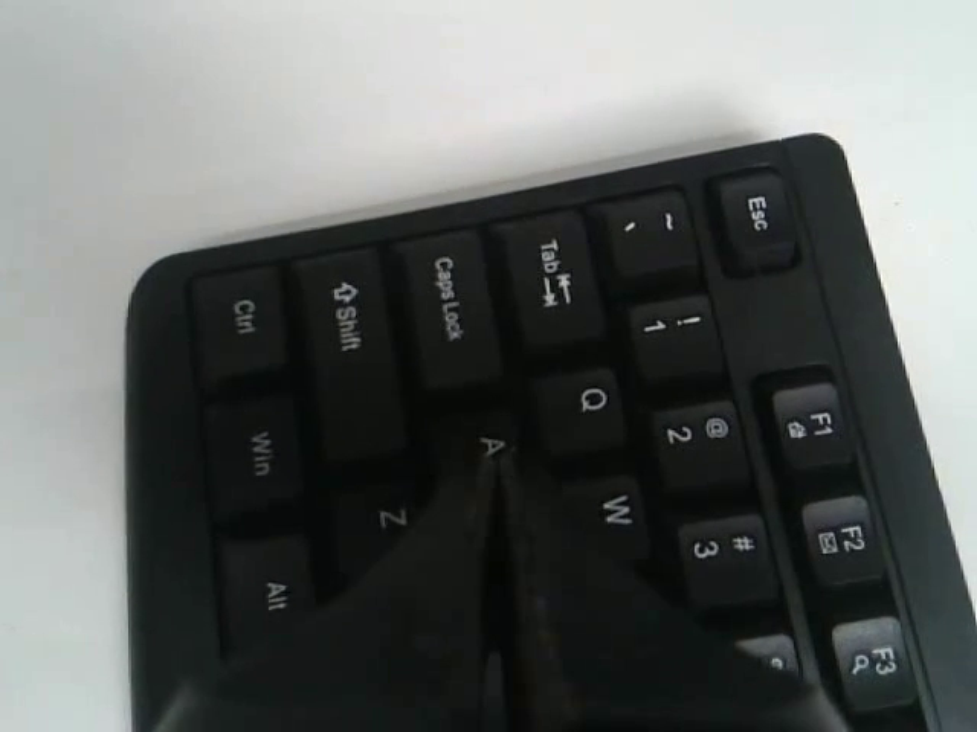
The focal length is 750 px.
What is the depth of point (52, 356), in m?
0.151
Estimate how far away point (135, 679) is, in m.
0.131
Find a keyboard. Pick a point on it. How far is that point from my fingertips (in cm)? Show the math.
Where the fingertips would meet: pixel (497, 545), depth ≈ 12.0 cm
Keyboard: pixel (669, 328), depth ≈ 13.0 cm
Forward = object depth - fingertip depth = 13.0 - 12.0 = 1.0 cm
Right of the fingertips ≈ 3.0 cm
Down from the fingertips ≈ -3.5 cm
Straight-line distance = sqrt(forward^2 + right^2 + down^2) = sqrt(1.0^2 + 3.0^2 + (-3.5)^2) = 4.7 cm
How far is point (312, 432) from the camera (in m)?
0.131
